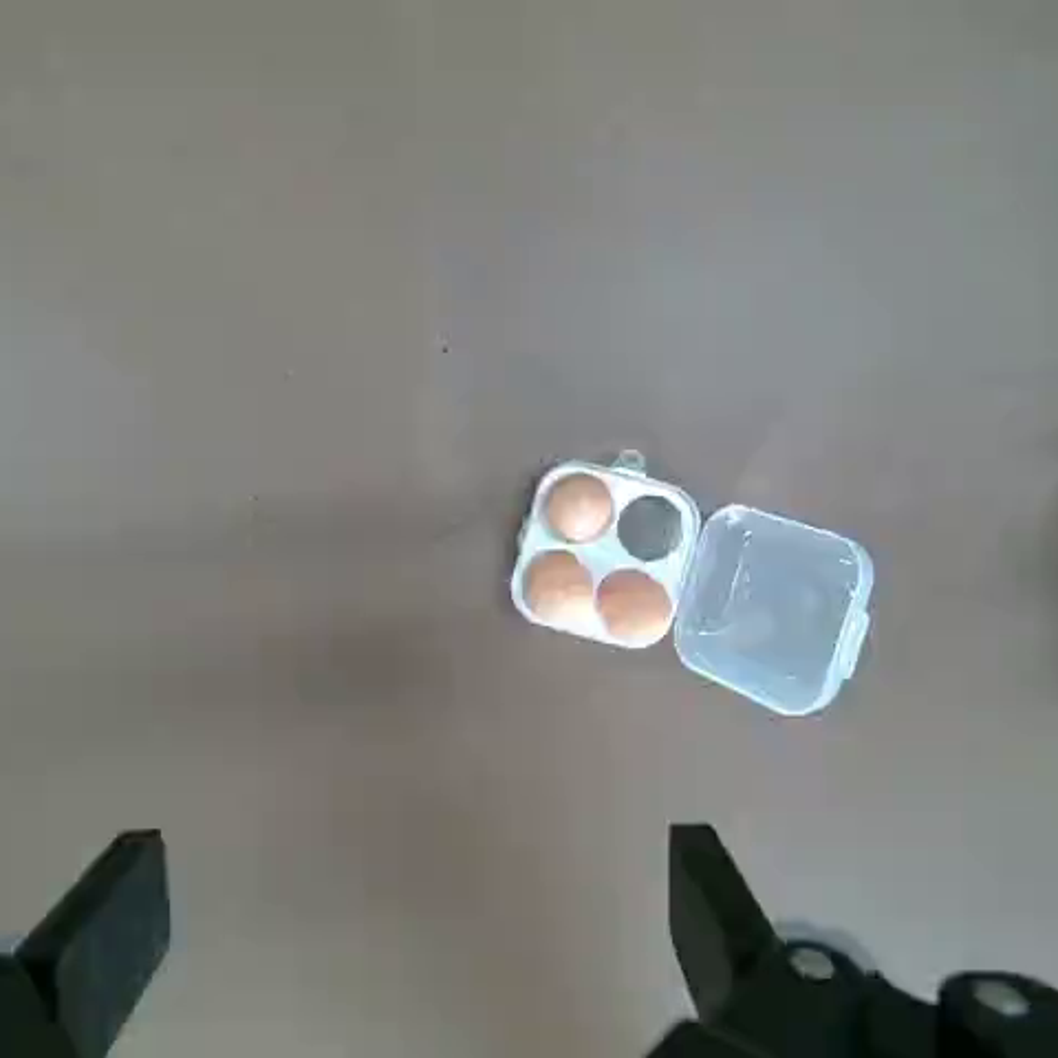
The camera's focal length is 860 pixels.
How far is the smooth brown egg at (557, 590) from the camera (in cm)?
52.8
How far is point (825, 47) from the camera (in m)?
0.513
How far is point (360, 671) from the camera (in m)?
0.574
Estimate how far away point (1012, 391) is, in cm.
52.9
